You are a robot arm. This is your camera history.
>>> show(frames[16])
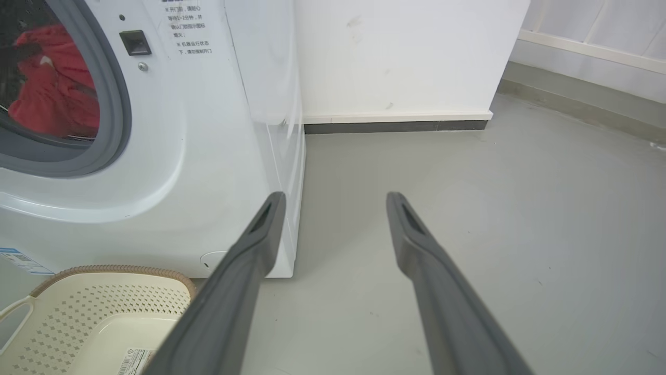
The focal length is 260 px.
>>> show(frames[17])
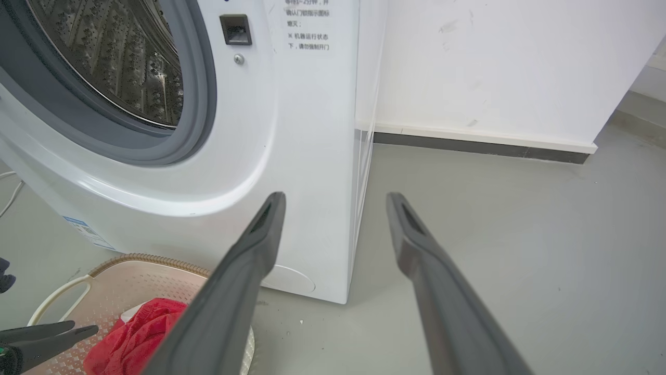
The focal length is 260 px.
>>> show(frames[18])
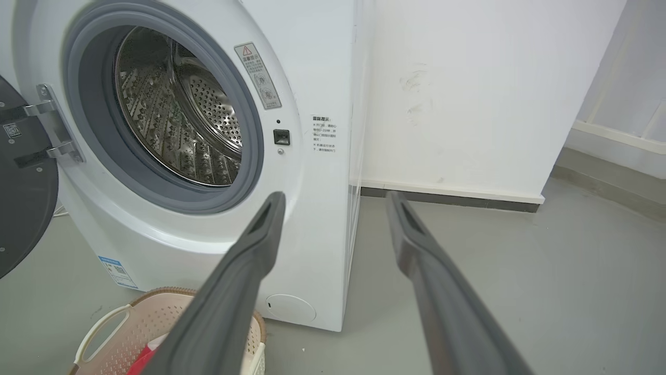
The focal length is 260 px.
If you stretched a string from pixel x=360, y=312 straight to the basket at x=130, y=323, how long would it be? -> ~50.4 cm
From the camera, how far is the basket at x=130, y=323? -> I'd estimate 50.0 cm.
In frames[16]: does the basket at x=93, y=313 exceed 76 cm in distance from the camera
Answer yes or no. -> no
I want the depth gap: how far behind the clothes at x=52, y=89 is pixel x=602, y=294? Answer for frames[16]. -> It's 16.8 cm deeper.
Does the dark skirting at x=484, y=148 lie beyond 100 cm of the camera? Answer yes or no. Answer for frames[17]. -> no
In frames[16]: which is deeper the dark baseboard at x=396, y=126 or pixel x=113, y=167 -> The more distant is the dark baseboard at x=396, y=126.
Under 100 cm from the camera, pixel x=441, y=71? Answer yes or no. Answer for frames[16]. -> yes
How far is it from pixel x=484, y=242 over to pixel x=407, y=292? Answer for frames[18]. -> Looks like 35.3 cm.
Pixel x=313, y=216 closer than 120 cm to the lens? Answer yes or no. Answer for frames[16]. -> yes
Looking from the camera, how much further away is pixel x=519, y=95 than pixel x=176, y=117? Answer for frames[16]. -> Close to 85.1 cm.
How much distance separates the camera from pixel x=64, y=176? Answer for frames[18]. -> About 48.0 cm.
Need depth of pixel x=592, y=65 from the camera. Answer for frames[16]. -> The camera is 111.2 cm from pixel x=592, y=65.
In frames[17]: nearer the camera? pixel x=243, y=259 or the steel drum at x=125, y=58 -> Looks like pixel x=243, y=259.
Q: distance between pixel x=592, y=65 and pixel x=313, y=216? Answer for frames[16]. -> Roughly 145.1 cm in a straight line.
